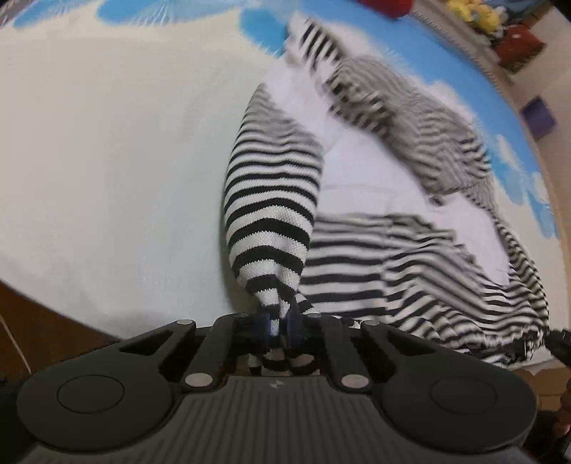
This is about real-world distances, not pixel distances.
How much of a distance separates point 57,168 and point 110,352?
0.874 feet

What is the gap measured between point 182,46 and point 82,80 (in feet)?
0.526

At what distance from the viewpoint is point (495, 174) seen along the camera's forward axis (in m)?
0.497

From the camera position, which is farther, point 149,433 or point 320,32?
point 320,32

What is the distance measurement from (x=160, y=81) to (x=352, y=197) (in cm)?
28.5

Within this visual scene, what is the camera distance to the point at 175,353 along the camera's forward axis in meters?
0.072

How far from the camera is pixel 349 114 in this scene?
0.334 m

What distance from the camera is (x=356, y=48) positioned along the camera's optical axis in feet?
1.444

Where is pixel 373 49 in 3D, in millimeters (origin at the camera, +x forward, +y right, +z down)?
(477, 225, -448)

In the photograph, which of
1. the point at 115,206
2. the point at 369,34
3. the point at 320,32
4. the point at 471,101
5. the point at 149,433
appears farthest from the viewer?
the point at 471,101

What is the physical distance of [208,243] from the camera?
236 millimetres

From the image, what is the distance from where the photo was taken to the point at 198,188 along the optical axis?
25.0 cm

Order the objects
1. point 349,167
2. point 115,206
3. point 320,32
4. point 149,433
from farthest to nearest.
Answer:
1. point 320,32
2. point 349,167
3. point 115,206
4. point 149,433

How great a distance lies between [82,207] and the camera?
0.208 m

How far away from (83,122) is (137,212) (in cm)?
15.2

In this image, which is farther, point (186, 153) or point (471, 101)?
point (471, 101)

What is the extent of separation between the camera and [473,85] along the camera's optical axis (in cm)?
70.2

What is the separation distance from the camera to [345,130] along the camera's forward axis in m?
0.328

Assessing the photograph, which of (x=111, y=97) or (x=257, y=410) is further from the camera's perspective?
(x=111, y=97)

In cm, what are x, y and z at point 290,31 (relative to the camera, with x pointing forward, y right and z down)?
(38.7, 2.1, -39.2)

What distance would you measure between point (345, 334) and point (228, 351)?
0.133 ft

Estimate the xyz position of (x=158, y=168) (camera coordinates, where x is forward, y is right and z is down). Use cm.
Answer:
(24.4, -12.3, -7.1)

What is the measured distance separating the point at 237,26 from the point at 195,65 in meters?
0.156
